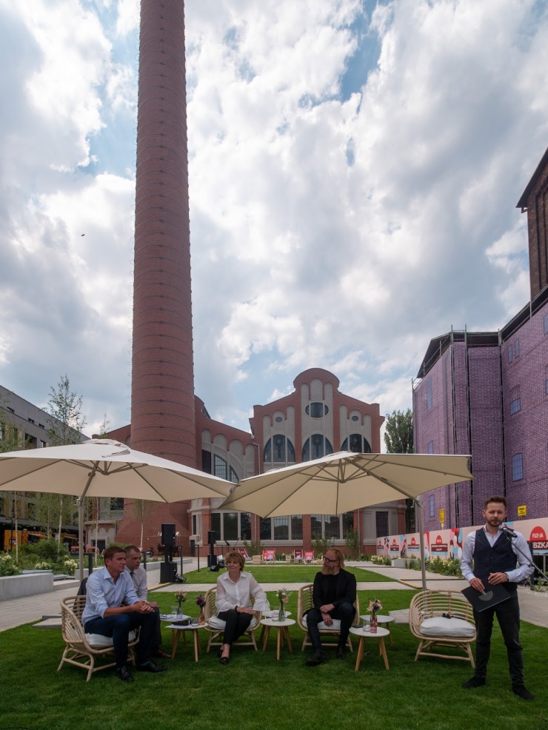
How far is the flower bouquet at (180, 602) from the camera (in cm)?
777.7
